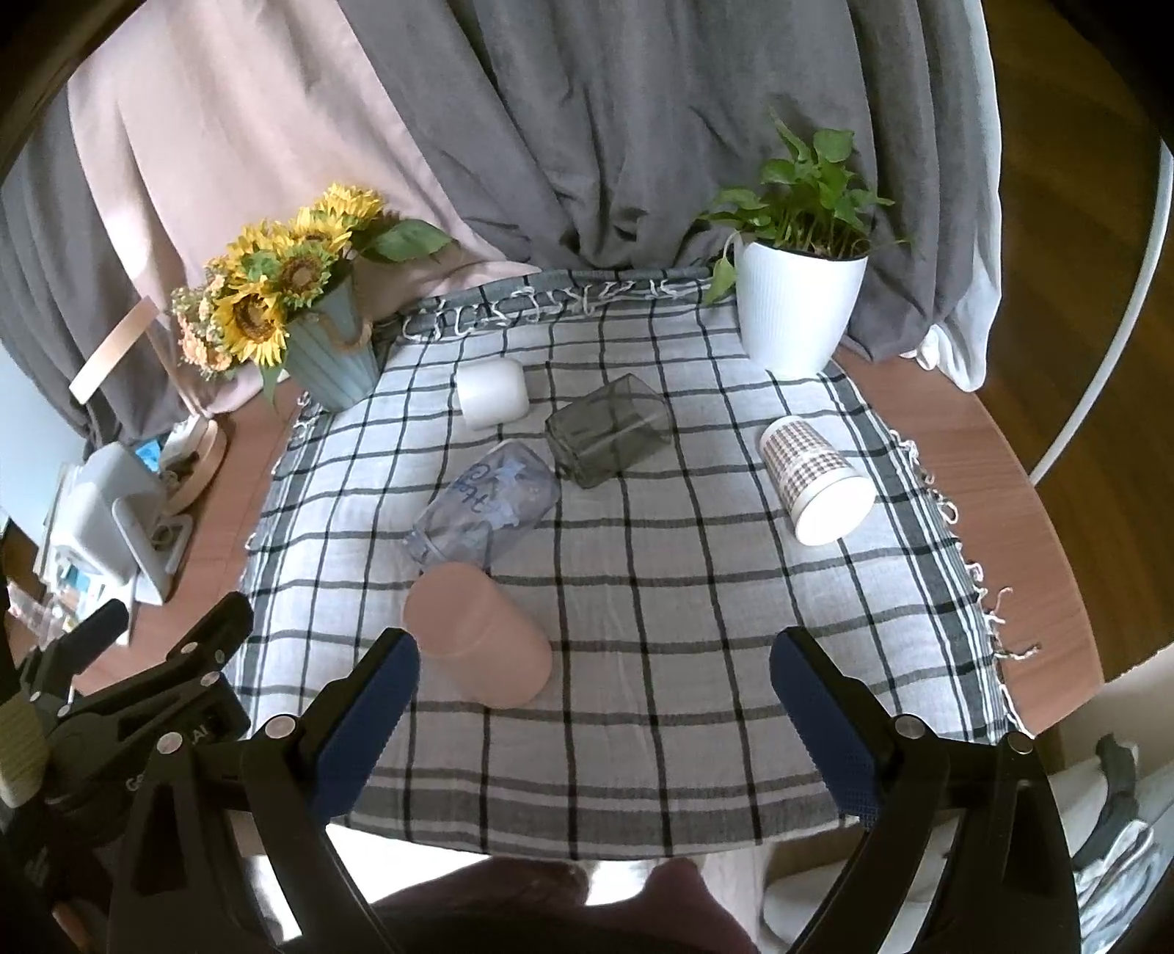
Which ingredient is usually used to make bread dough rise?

Yeast

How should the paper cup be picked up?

Grip it gently around the middle so that its thin sides don't get crushed.

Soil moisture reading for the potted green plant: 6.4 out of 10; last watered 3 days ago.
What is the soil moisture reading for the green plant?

6.4 out of 10

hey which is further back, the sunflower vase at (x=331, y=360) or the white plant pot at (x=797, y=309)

sunflower vase

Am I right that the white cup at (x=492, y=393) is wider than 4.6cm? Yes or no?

Yes.

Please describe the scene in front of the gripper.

A table is covered with a black and white checked cloth, with several cups and containers lying on it. Sunflowers stand at the back left and a green leafy plant in a white pot at the back right. Grey and pink curtains hang behind the table.

